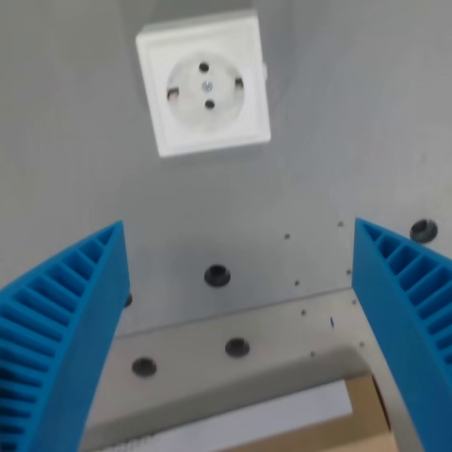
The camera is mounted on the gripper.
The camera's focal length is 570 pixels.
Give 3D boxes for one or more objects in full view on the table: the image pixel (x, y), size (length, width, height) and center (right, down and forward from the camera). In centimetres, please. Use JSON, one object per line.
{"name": "white power socket", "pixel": [204, 76], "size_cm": [6.4, 6.1, 4.9], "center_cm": [-1.0, -8.0, 31.2]}

